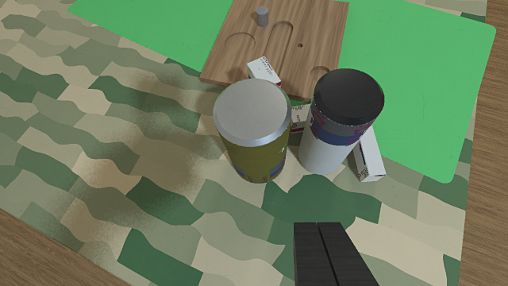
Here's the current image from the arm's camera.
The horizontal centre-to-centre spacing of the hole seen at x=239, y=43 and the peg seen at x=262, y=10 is 5.5 centimetres.
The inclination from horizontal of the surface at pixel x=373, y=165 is 0 deg.
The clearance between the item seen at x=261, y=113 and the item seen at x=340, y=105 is 1.6 centimetres.
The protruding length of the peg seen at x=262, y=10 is 2.2 centimetres.
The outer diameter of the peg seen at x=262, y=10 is 1.9 centimetres.
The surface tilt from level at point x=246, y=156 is 90 deg.
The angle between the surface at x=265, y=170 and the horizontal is 90 deg.
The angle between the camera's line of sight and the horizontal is 66 deg.
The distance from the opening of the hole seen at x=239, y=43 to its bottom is 0.3 centimetres.
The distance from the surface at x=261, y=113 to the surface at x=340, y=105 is 6.1 centimetres.
